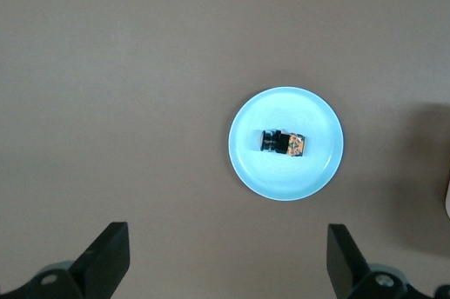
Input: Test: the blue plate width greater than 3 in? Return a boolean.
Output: true
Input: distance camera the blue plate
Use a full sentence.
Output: Measured from the camera, the blue plate is 22.0 in away.
